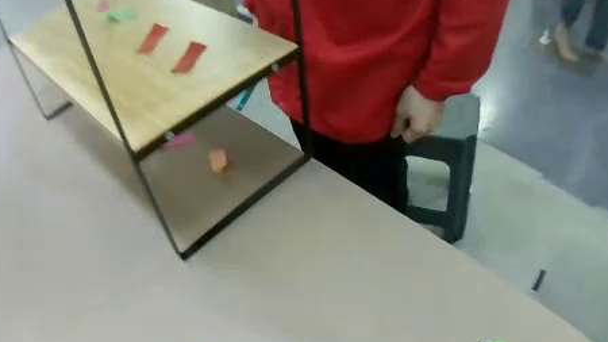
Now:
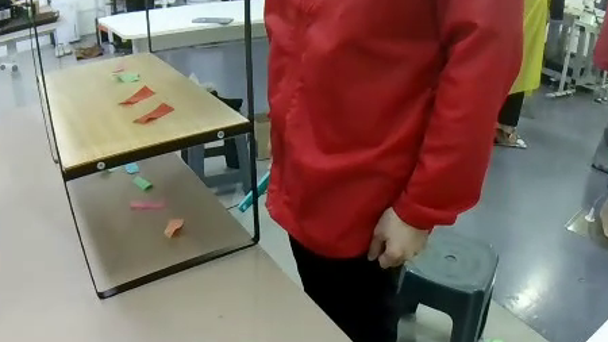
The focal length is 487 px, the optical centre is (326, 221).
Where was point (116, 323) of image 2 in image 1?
[216, 281]
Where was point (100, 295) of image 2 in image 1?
[183, 256]
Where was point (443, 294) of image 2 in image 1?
[438, 143]
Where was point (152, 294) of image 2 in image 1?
[234, 239]
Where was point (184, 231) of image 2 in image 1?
[232, 164]
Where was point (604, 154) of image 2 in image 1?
out of view
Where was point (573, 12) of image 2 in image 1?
out of view
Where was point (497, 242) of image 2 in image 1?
hidden
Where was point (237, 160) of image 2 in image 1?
hidden
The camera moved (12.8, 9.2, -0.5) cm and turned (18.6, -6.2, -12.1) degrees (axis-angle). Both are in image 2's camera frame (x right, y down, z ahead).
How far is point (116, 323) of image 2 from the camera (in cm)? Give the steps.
In image 1: (216, 281)
Lens distortion: too large to triangulate
Depth by eye ≈ 47.0 cm
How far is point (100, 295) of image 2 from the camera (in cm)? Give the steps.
In image 1: (183, 256)
Lens distortion: too large to triangulate
Depth by eye ≈ 50.0 cm
